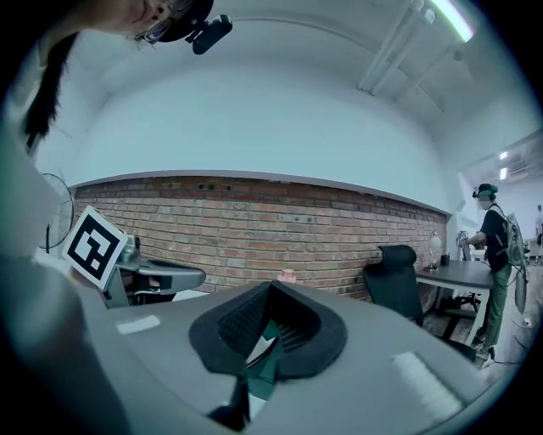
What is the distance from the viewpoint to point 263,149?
28.13 inches

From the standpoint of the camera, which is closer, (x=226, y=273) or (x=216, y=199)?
(x=226, y=273)

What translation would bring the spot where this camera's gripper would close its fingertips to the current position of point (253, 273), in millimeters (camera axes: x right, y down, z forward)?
(-103, 293, 636)

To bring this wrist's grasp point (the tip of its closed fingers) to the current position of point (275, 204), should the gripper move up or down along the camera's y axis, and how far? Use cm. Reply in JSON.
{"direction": "up", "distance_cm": 13.2}

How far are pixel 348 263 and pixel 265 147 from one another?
959mm

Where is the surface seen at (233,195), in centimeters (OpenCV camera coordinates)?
(-24.1, -13.4, 79.9)

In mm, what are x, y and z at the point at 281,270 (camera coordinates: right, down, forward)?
(62, 336, 760)

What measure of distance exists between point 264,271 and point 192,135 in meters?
1.01

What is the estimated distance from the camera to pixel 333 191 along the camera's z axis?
867mm

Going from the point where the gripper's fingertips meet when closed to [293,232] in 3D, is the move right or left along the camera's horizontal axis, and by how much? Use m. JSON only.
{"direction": "right", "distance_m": 0.151}

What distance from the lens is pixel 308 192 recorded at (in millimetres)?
846

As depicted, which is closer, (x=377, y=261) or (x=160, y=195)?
(x=160, y=195)

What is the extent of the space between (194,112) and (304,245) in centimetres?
125.7

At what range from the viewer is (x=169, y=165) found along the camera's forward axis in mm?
655

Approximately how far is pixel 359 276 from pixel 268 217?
81.0 cm

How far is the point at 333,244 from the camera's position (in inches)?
32.10

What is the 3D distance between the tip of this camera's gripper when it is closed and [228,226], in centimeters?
71.1

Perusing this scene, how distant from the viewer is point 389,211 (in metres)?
0.91

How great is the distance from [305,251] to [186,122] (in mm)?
1243

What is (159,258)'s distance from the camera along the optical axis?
0.69 metres

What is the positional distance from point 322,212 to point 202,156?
0.85 meters

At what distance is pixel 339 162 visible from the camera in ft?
2.48

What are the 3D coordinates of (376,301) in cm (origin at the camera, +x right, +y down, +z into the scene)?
(65.2, 52.5, 57.5)

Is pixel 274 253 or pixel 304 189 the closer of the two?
pixel 274 253

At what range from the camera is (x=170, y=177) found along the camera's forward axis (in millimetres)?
775
